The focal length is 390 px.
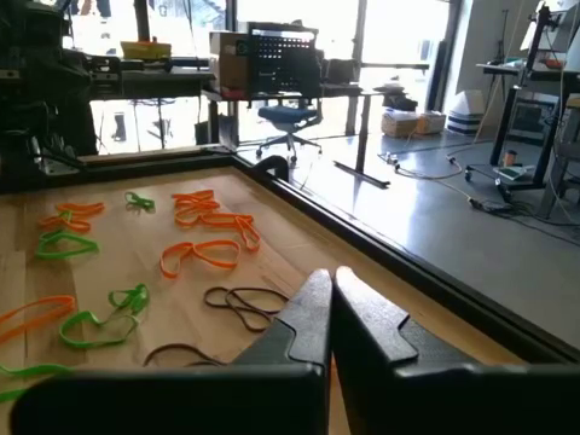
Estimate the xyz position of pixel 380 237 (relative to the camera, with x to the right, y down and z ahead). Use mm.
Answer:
(115, 25, 498)

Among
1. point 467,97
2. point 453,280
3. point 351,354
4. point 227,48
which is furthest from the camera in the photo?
point 467,97

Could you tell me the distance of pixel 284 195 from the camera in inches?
25.60

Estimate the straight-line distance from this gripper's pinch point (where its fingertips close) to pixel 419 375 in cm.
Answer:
5.7

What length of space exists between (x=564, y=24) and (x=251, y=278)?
3.245 m

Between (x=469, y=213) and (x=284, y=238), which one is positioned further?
(x=469, y=213)

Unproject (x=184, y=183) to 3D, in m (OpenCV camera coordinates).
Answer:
(-0.190, -0.062, 0.709)

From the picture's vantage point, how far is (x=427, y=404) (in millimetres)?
45

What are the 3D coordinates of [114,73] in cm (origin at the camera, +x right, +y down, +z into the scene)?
(-25.6, -21.0, 57.3)

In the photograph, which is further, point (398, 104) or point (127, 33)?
point (398, 104)

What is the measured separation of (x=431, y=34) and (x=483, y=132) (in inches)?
57.62

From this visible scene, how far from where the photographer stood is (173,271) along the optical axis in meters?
0.441

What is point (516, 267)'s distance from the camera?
213.4cm

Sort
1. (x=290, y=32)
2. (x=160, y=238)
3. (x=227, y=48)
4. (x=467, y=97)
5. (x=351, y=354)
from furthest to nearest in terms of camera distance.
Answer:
(x=467, y=97)
(x=290, y=32)
(x=227, y=48)
(x=160, y=238)
(x=351, y=354)

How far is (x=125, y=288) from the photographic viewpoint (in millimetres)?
406

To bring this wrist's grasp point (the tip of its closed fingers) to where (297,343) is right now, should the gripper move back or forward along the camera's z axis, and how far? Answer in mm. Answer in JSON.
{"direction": "back", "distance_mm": 45}

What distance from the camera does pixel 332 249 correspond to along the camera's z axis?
0.500m

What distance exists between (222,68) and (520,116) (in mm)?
3585

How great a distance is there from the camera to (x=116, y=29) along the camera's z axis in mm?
2823

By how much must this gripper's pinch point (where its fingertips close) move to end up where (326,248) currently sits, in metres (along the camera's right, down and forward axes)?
(0.035, 0.021, 0.393)

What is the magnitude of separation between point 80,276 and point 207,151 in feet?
1.510

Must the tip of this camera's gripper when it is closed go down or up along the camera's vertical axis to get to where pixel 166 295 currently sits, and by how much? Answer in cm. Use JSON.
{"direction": "down", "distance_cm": 6.0}

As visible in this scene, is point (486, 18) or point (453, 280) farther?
point (486, 18)

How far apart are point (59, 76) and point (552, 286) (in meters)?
2.268

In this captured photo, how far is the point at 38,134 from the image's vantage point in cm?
63.2

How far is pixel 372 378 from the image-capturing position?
2.60 inches
